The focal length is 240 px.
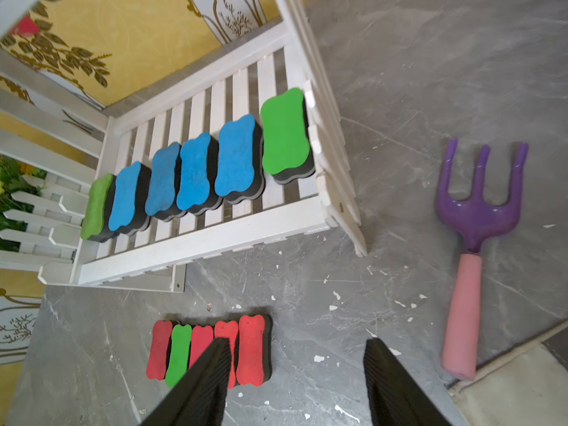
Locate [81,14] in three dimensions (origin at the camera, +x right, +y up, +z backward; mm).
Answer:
(-429, 392, -527)

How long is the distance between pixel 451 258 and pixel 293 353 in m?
0.20

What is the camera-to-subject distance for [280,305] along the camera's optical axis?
0.31 meters

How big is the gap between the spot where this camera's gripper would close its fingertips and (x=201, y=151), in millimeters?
185

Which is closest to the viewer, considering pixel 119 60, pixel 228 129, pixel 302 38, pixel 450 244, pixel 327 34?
pixel 302 38

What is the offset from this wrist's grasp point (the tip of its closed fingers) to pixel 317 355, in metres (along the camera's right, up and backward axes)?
(0.034, -0.100, -0.175)

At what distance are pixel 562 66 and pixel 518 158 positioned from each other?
0.12 meters

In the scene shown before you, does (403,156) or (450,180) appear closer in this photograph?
(450,180)

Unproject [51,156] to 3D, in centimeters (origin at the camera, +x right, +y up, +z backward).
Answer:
(-25.1, 5.7, -26.9)

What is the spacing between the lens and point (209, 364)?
0.08m

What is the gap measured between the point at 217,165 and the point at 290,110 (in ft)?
0.27

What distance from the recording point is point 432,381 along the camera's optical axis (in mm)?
220

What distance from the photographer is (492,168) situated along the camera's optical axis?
25.1 centimetres

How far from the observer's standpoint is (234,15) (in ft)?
1.74

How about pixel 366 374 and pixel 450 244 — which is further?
pixel 450 244

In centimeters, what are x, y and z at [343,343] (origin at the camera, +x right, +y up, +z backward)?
(6.7, -13.5, -26.3)

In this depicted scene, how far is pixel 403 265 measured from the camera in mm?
260

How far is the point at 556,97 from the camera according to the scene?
0.807ft

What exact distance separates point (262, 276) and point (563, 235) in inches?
12.49

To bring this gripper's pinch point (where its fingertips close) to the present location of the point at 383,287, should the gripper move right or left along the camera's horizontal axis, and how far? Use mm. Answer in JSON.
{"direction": "right", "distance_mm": 107}

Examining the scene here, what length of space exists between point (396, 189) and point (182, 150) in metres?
0.24

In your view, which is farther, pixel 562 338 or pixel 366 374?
pixel 562 338

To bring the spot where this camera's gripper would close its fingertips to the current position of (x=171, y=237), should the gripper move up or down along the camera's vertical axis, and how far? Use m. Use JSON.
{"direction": "up", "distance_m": 0.028}

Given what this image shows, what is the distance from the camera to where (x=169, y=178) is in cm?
23.3

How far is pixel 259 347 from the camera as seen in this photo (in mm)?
282

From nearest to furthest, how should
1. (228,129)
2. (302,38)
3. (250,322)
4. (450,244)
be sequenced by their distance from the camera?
(302,38) < (228,129) < (450,244) < (250,322)

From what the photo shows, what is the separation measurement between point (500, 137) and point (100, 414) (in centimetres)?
65.2
